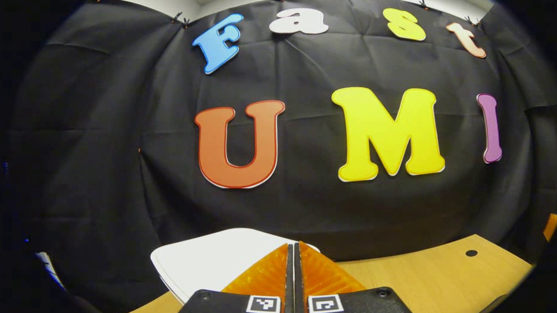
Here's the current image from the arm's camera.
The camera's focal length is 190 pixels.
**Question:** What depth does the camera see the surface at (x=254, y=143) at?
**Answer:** Approx. 0.579 meters

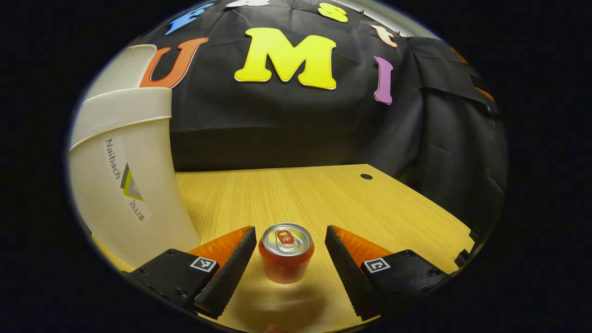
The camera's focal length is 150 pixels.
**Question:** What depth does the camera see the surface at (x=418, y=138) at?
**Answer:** Approx. 0.621 meters

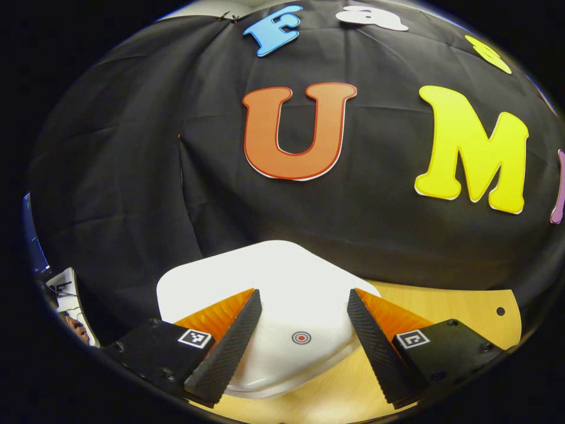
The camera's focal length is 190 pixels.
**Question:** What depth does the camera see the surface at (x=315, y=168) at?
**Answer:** Approx. 0.438 meters

